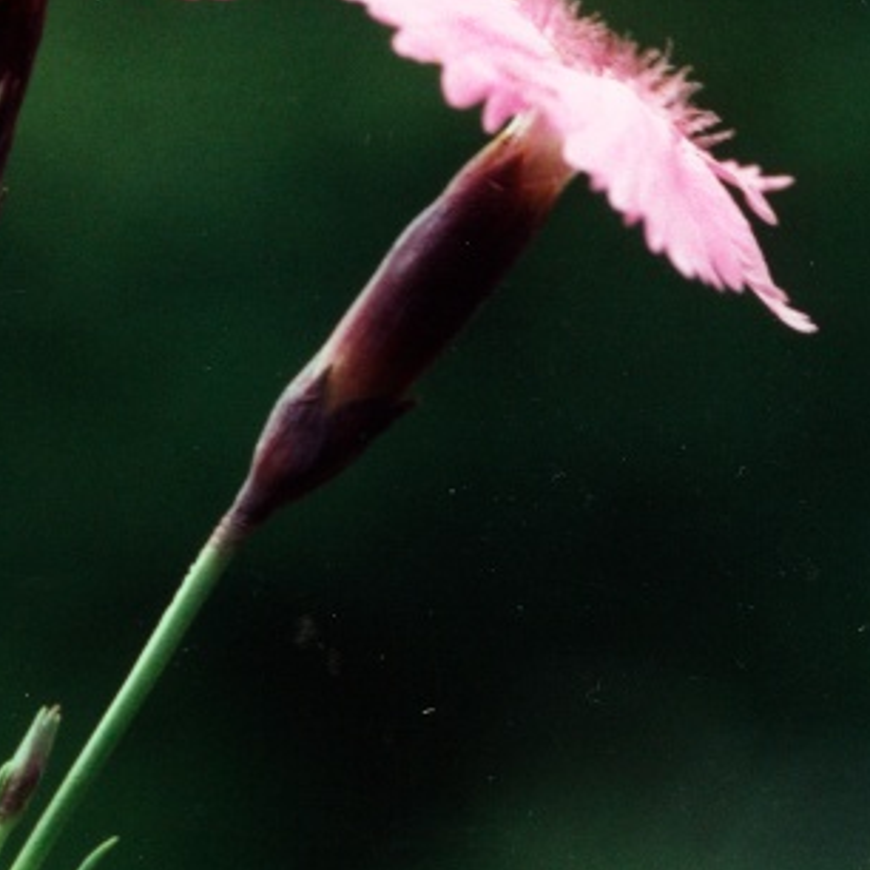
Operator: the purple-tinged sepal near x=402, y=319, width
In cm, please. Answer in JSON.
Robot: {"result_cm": 0.4}
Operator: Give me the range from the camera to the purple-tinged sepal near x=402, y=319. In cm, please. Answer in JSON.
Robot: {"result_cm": 14.9}
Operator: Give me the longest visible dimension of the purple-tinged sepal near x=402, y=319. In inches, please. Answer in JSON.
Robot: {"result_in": 0.8}
